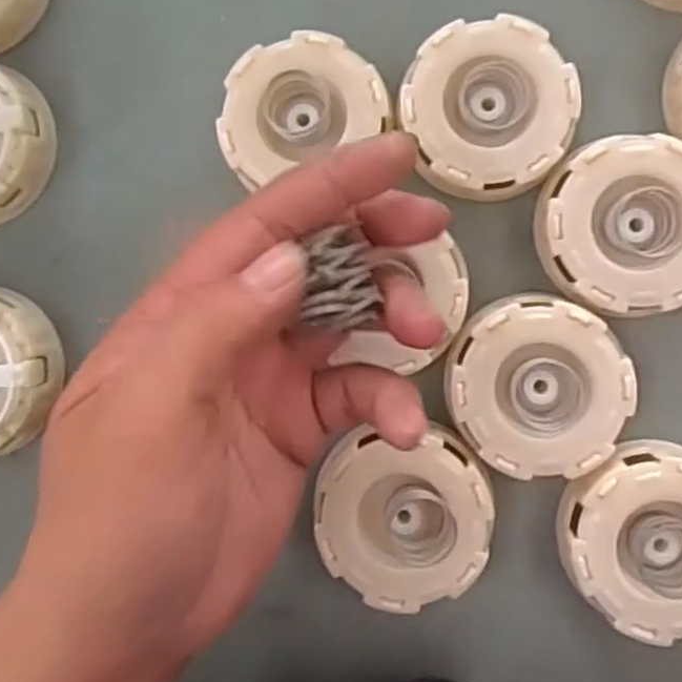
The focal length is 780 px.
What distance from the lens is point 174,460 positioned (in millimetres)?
188

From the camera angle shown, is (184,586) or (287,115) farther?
(287,115)

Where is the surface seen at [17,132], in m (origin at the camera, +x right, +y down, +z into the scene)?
(-0.115, -0.075, 0.271)

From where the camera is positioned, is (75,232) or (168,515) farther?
(75,232)

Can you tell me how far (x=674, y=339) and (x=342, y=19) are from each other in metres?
0.172

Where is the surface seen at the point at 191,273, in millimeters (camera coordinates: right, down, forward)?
(-40, -19, 207)

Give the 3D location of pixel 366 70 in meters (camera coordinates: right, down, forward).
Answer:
(0.009, -0.095, 0.263)

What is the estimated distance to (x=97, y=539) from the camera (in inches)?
7.45

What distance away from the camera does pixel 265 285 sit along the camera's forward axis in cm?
19.5

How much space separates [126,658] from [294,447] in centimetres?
7.2

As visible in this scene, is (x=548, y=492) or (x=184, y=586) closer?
(x=184, y=586)

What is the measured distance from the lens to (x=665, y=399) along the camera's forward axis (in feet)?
0.937

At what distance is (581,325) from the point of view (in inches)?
10.44

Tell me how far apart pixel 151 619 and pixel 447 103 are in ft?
0.594

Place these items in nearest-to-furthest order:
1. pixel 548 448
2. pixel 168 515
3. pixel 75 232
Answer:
1. pixel 168 515
2. pixel 548 448
3. pixel 75 232

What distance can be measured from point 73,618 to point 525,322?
16.2 cm

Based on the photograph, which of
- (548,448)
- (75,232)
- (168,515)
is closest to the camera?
(168,515)

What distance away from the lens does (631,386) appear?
26.6 cm

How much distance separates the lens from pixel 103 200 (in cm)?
30.4

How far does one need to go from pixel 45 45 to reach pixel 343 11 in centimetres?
11.6

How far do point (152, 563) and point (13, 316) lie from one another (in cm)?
13.2

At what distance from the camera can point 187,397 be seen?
0.187 meters

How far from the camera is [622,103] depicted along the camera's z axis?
0.908ft
